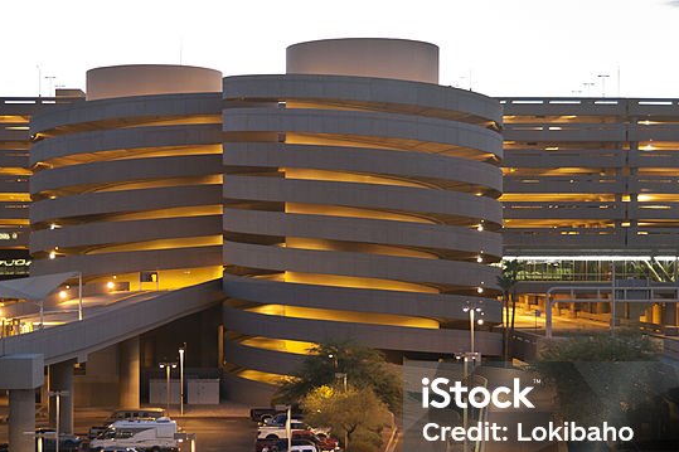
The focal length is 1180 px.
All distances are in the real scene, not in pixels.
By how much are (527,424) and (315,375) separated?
20.7 metres

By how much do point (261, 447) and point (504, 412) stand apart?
1614cm

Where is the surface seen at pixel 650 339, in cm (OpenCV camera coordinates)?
(1737, 638, 6702)

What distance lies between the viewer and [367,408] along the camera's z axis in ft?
232

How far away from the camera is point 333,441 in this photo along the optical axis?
236ft

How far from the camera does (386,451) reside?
74.5 meters

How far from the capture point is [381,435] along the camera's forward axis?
74.9 metres

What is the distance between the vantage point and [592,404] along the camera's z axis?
2087 inches

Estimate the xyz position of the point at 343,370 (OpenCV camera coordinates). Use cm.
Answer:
(24, 940, 7654)

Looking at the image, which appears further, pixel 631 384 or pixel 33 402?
pixel 33 402

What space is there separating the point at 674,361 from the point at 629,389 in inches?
515

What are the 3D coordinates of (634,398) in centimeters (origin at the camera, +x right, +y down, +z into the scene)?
(1241, 730, 5038)

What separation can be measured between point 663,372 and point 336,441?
24.6 m

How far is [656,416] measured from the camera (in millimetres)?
49003

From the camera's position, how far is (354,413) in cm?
6903

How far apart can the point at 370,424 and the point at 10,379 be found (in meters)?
21.4

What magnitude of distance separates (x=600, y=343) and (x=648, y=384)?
8.80 m

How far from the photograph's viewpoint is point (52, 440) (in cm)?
6961

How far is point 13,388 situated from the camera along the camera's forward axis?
67.9 metres
